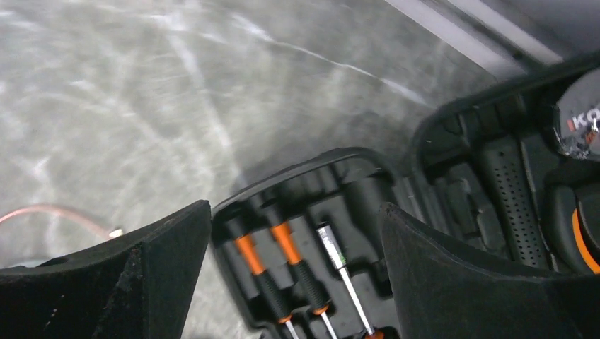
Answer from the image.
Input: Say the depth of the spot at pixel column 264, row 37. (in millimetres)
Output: Its depth is about 206 millimetres.
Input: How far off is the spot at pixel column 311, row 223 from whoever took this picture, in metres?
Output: Maybe 0.214 metres.
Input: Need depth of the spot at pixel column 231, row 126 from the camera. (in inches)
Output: 8.9 inches, roughly.
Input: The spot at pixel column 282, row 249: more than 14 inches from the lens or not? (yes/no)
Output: No.
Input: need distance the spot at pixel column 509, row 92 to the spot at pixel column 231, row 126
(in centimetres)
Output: About 18.0 centimetres, straight-line.
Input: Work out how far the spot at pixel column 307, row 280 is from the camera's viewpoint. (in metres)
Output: 0.222 metres, roughly.
